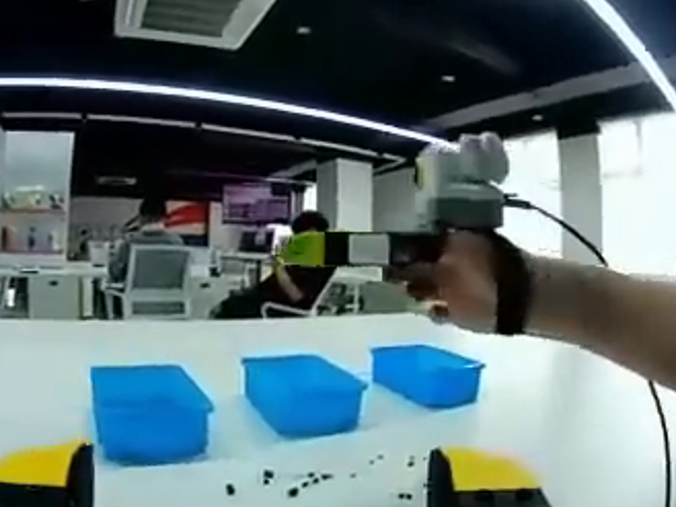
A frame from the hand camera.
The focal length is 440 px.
Please identify which of the resistors at (311, 483) and the point at (270, 150) is nearest the camera.
=> The resistors at (311, 483)
Is the separation between the point at (572, 249) and the camera under 7.3 m? Yes or no?
=> Yes
Where along the depth axis is the point at (46, 167), counting from the camera?
=> 3.35 m
What distance is the point at (17, 179) from the camera at?
=> 3.18 m
What's the distance from my viewpoint to the point at (372, 52)?
=> 3.17 m
What distance separates the point at (494, 79) from the camera?
=> 3.54 m
What's the range from the camera to the point at (77, 99)?
=> 3.58 m
how far apart the resistors at (311, 483) and the point at (270, 150)
=> 4.88 m
